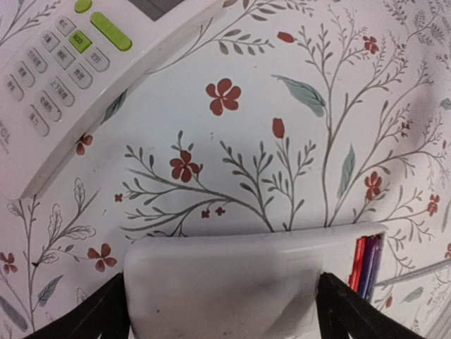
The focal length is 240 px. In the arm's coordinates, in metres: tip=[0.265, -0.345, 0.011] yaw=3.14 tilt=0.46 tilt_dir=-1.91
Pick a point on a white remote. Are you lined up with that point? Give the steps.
White remote: pixel (94, 46)
Where the gripper would land: (224, 288)
Error right in the image ≈ -0.053 m
Error up in the image ≈ 0.101 m
Image right, in the arm's axes = (cos(yaw), sin(yaw)) = (cos(3.14), sin(3.14)) = (-1.000, 0.002)
Image up, in the arm's axes = (-sin(yaw), cos(yaw)) = (-0.002, -1.000)
Move = error right · image right + error up · image up = -0.053 · (-1.000, 0.002) + 0.101 · (-0.002, -1.000) = (0.053, -0.101) m
New position = tip + move = (0.265, -0.345) + (0.053, -0.101) = (0.318, -0.446) m
Length of the move = √(0.053² + (-0.101)²) = 0.114 m
Lined up (within 0.02 m)? 0.114 ≥ 0.02, so no
